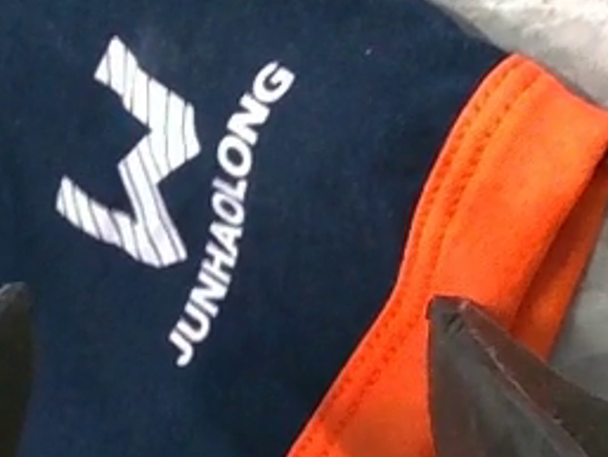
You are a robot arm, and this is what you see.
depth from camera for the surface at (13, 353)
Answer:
approx. 5 inches
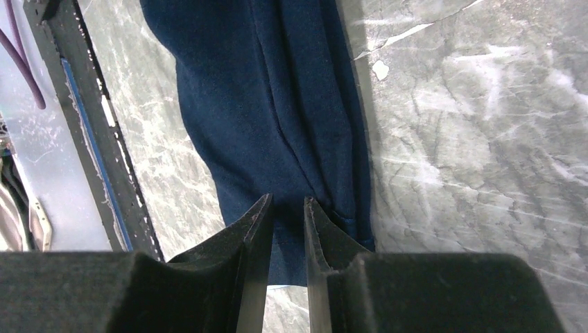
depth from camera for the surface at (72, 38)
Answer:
approx. 12 inches
